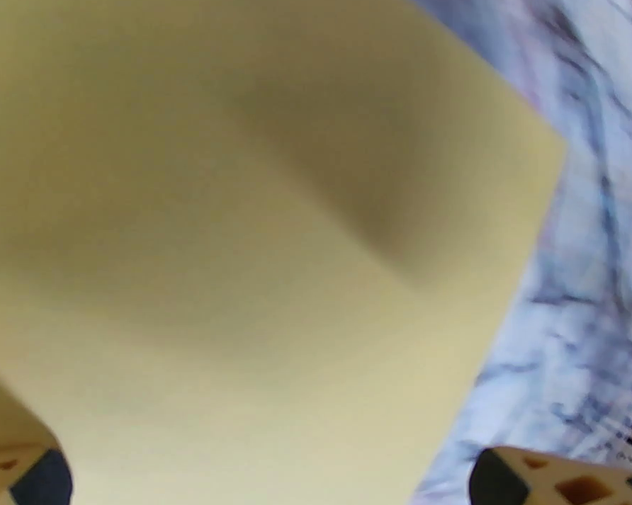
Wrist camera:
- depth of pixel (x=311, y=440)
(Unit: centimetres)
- Around 12.6 cm.
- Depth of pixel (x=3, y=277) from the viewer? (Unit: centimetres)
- The camera is 6.9 cm from pixel (x=3, y=277).
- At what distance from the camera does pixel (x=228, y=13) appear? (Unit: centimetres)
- Its depth is about 7.7 cm.
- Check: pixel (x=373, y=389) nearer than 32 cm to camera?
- Yes
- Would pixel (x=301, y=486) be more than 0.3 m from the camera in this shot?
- No
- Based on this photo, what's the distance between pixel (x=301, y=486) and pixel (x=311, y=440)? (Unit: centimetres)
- Approximately 2.0 cm.
